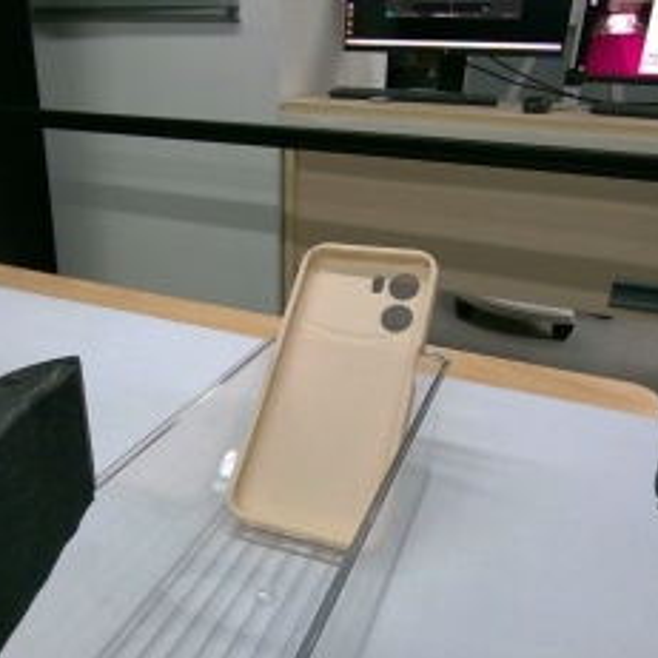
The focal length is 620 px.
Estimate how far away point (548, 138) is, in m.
1.30
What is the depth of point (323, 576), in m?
0.28
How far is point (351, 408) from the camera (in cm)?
32.1
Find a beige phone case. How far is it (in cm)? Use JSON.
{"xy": [334, 391], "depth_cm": 32.8}
